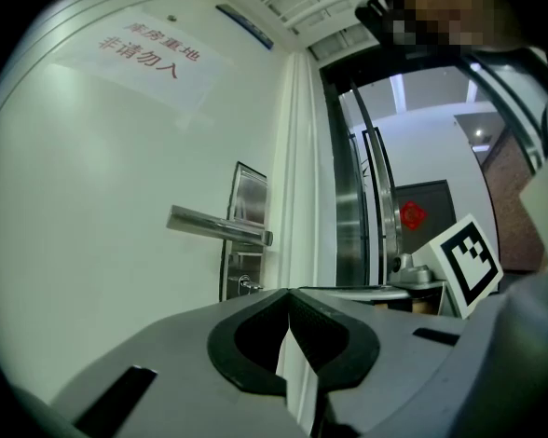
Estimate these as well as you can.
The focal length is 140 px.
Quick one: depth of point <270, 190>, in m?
approx. 0.289 m

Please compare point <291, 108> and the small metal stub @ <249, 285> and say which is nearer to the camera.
the small metal stub @ <249, 285>

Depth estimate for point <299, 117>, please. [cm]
approx. 36.1 cm

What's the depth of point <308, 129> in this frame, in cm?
approx. 37.3 cm

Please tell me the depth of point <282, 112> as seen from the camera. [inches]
approx. 13.8 in

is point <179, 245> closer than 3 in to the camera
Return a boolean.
false

